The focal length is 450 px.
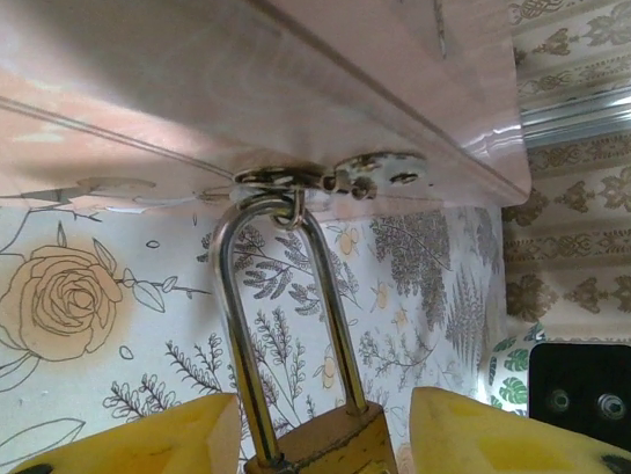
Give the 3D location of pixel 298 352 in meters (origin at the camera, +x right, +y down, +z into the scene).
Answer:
(-0.007, 0.046, 0.179)

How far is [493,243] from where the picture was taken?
1.813ft

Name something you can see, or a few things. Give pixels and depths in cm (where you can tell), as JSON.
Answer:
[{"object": "brass padlock", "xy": [330, 468], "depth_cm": 8.2}, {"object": "hasp", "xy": [324, 177]}, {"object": "pink box", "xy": [233, 73]}]

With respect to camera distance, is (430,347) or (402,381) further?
(430,347)

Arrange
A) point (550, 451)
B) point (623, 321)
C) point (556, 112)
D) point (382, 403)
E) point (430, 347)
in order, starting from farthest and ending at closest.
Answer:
point (556, 112) → point (623, 321) → point (430, 347) → point (382, 403) → point (550, 451)

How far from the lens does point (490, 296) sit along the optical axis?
50.0cm

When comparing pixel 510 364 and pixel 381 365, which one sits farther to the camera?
pixel 510 364

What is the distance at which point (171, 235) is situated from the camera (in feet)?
0.432

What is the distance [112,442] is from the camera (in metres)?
0.071

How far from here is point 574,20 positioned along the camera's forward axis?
1.687 ft

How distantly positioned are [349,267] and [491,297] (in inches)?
13.37

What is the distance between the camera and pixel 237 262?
154 mm

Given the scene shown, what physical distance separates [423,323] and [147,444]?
0.255m

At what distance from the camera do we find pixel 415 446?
90 mm

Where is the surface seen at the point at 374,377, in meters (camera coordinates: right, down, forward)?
(0.031, 0.073, 0.233)

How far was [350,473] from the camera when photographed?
3.31 inches
